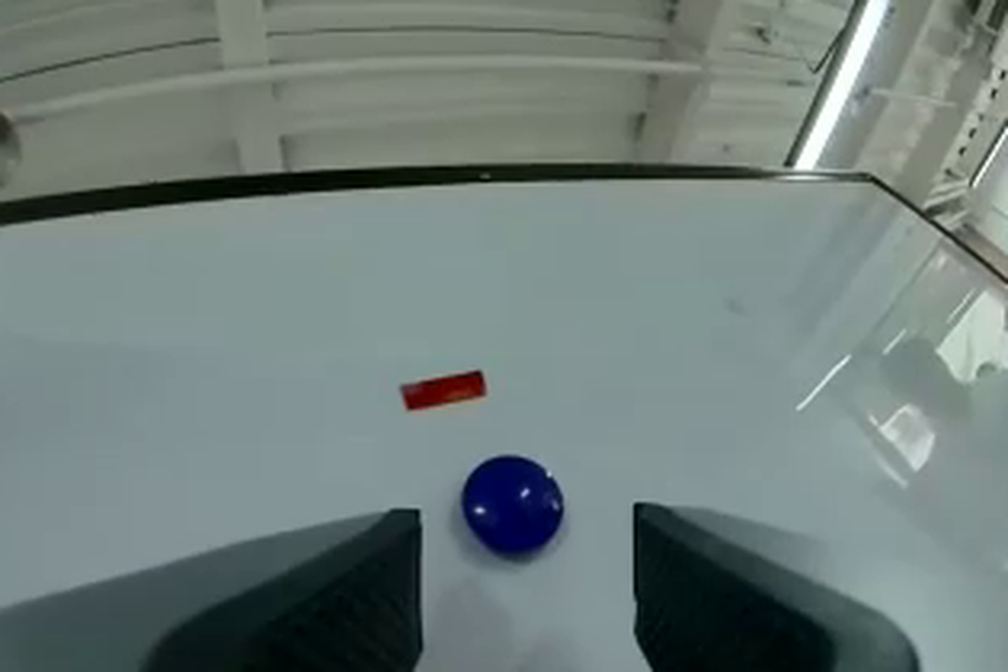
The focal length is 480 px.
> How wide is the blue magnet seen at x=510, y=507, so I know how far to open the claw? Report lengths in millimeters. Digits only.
28
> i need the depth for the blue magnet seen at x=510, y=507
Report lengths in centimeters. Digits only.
11.8
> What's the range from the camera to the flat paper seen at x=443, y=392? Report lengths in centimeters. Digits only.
15.2
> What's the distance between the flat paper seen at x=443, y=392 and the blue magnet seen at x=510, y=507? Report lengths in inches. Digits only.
1.8
